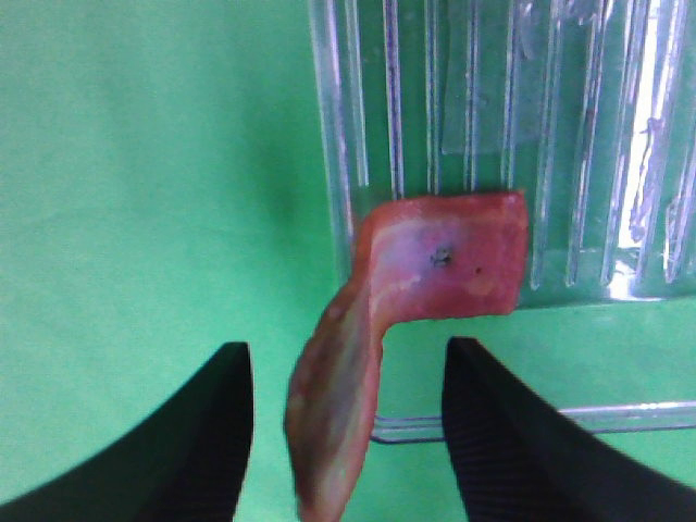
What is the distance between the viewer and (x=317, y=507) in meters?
0.100

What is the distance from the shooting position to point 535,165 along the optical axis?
0.528 feet

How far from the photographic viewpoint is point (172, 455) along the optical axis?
0.075 metres

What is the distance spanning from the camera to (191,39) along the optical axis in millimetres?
148

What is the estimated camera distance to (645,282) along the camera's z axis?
178 mm

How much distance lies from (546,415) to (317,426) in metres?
0.039

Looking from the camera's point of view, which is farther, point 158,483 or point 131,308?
point 131,308

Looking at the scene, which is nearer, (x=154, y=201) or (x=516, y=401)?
(x=516, y=401)

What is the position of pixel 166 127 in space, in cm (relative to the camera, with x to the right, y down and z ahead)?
(-5.2, -3.2, 15.7)

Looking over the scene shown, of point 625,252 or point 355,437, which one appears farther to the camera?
point 625,252

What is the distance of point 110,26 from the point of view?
0.146 metres

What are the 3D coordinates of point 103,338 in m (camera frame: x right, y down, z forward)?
(-0.084, 0.035, 0.188)

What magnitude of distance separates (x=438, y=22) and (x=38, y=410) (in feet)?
0.635

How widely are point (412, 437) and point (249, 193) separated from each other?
0.113 metres

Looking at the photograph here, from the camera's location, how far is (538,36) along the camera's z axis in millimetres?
146

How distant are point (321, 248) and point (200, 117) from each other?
5.4 cm

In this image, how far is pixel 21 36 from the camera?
0.147m

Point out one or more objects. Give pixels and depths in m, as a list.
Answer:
- bacon (434, 256): 0.170 m
